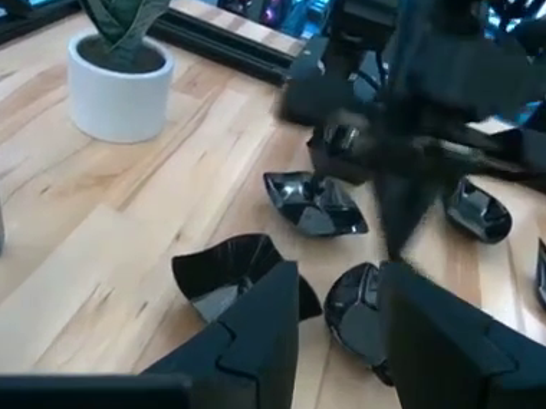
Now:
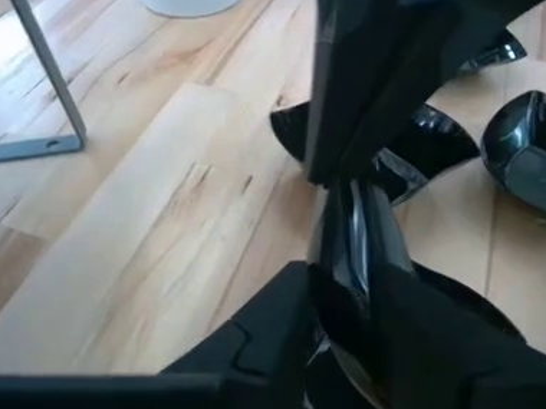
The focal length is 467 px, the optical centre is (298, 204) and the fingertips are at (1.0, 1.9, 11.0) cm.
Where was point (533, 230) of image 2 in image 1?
[352, 375]
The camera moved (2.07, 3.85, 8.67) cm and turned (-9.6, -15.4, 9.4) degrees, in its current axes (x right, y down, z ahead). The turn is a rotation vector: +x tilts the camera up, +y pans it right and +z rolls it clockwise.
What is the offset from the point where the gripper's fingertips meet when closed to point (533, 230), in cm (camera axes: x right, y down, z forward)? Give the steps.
In image 1: (352, 375)
Lens distortion: small
Without the rotation = (352, 375) rotated by (9.6, 15.4, -9.4) degrees = (503, 278)
Disparity in y = 278 - 230 = 48 px
Pixels from centre = 278 - 204 = 74 px
Depth = (focal length * move down - pixels from centre * move ahead) / disparity = (467 * 3.85 - 74 * 8.67) / 48 = (1797.95 - 641.58) / 48 = 1156.37 / 48 = 24.1 cm
Right of the camera = (x - centre x) * depth / focal length = (533 - 298) * 24.1 / 467 = 12.1 cm
Down from the camera = (y - centre y) * depth / focal length = (230 - 204) * 24.1 / 467 = 1.3 cm
From the fingertips = (right, down, depth) - fingertips = (12.1, 1.3, 24.1) - (1.0, 1.9, 11.0) = (11.1, -0.6, 13.1) cm
Between the fingers? no
